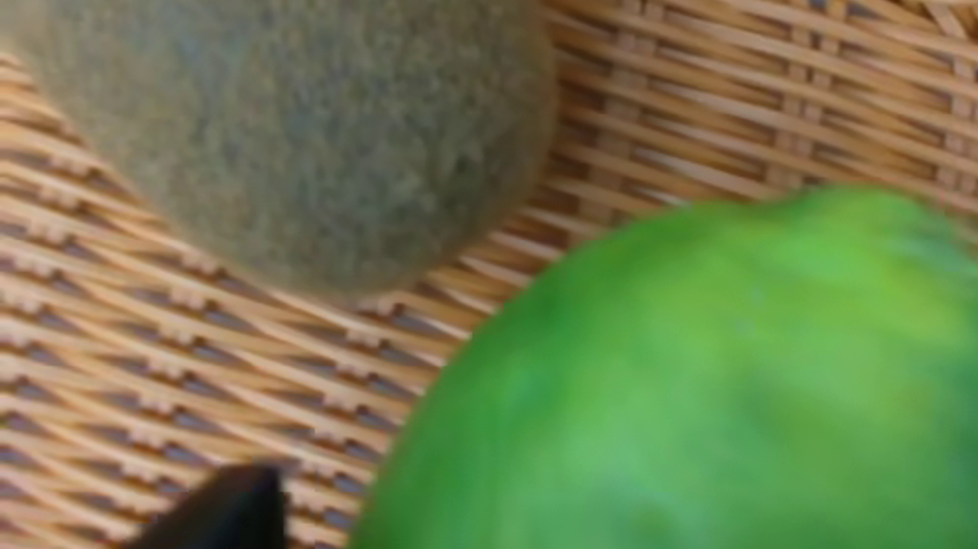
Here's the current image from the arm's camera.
I need to line up with the kiwi seen at (258, 12). How far sideways?
A. 4.4 centimetres left
B. 4.4 centimetres right
Answer: A. 4.4 centimetres left
How far in front of the tool tip does the kiwi seen at (258, 12) sit along the gripper's pointing direction, ignoring sideways offset?
A. 1.0 centimetres
B. 2.9 centimetres
C. 4.9 centimetres
D. 1.7 centimetres
Answer: B. 2.9 centimetres
The kiwi seen at (258, 12) relative to the end effector axis, up/down, as seen from the wrist camera?
A. 4.5 centimetres up
B. 4.5 centimetres down
Answer: A. 4.5 centimetres up
